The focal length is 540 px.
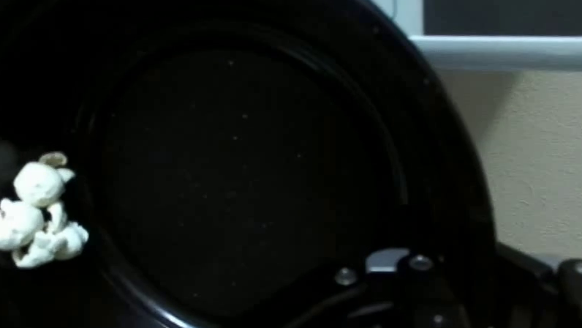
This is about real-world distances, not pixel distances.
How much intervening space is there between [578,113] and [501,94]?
0.087m

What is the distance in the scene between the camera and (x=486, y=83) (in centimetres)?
61.8

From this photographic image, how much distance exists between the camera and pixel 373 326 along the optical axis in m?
0.121

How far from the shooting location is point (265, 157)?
0.186 meters

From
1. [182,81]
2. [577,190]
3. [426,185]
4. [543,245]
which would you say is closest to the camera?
[426,185]

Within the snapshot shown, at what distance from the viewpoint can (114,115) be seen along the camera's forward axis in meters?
0.197

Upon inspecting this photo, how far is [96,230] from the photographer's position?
211mm

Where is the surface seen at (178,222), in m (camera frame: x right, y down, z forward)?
(-0.042, 0.022, 0.204)

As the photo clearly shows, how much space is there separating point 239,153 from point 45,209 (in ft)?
0.235

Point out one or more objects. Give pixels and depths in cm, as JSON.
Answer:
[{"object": "black bowl", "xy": [243, 137], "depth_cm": 18.6}]

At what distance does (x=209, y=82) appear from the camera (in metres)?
0.183

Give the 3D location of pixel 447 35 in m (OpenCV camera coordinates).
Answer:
(0.047, -0.039, 0.161)

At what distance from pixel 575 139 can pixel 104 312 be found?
0.577 meters

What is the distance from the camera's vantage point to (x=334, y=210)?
18.5 centimetres

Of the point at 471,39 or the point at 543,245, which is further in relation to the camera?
the point at 543,245

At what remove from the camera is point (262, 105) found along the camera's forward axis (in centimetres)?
18.0

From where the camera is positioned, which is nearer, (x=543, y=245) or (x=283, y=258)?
(x=283, y=258)

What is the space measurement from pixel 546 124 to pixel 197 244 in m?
0.536
